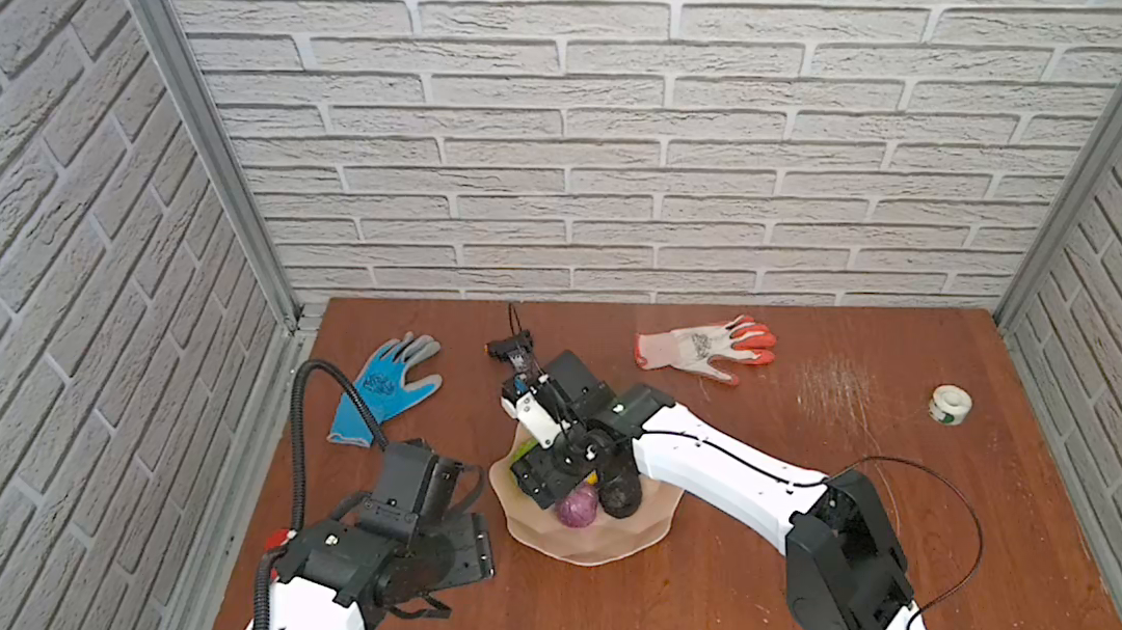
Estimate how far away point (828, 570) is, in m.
0.583
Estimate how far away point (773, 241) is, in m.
1.183
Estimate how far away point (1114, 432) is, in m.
1.023
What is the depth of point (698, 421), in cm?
70.1
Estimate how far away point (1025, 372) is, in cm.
125.3
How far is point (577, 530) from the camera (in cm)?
96.4
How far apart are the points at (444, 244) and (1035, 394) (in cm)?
98.2
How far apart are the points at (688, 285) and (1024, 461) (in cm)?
56.8
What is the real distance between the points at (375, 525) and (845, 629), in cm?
38.5
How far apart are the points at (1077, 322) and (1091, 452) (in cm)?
19.3
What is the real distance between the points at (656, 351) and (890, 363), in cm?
37.2
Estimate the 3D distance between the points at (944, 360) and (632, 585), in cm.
63.5
